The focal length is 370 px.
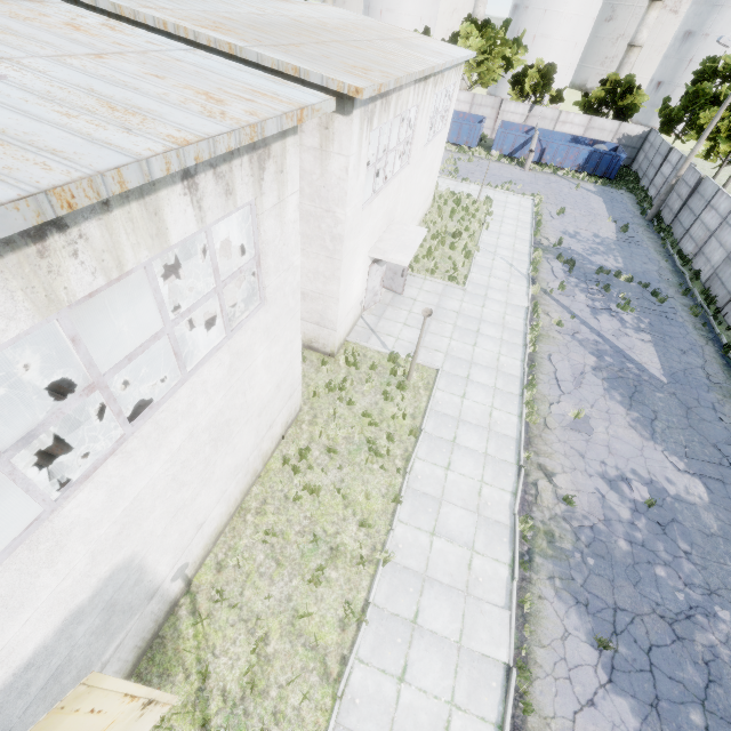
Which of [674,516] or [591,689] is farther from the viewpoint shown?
[674,516]

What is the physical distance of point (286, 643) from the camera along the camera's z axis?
7406mm

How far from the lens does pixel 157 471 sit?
5551 millimetres

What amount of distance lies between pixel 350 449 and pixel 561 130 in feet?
148

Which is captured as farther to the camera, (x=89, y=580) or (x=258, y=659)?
(x=258, y=659)

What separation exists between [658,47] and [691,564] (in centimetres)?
11187

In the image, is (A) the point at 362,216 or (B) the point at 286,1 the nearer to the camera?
(A) the point at 362,216

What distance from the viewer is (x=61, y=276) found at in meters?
3.30

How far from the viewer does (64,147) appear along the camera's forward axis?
3.10 m

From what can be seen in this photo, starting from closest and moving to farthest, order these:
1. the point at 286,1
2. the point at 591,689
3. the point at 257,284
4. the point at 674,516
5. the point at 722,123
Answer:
the point at 257,284 → the point at 591,689 → the point at 674,516 → the point at 286,1 → the point at 722,123

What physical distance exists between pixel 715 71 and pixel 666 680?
158 feet

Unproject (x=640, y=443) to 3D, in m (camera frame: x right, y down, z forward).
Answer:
(9.17, 2.61, 12.20)

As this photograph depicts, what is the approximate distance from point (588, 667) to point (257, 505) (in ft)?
26.6

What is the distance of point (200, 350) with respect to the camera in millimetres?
11062

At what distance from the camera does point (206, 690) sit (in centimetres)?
679

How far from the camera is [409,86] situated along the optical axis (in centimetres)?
1144

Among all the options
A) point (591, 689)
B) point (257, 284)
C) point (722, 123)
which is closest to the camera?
point (257, 284)

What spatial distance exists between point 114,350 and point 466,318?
13571 millimetres

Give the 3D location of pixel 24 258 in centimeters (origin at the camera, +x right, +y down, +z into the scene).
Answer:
(-278, -87, 298)

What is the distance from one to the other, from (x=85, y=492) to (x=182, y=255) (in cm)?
617

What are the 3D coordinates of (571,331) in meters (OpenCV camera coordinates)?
(9.17, -1.50, 16.25)

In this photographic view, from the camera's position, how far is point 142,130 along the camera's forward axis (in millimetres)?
3666

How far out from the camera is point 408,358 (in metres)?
13.6
